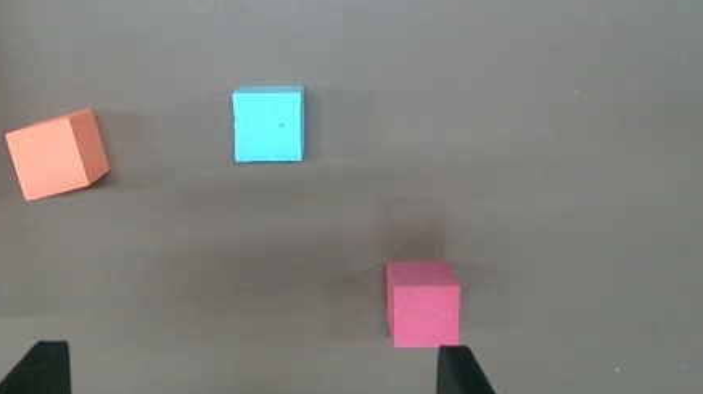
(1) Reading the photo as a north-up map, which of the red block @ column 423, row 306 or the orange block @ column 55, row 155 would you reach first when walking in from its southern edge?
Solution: the red block
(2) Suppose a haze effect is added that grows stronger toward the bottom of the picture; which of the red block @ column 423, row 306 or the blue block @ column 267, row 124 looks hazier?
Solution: the red block
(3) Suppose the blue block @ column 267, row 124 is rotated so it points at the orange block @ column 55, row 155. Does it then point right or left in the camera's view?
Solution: left
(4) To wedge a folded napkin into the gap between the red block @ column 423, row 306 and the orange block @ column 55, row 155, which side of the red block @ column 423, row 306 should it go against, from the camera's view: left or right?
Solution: left
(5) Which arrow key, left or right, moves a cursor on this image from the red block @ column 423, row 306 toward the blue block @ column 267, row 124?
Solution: left
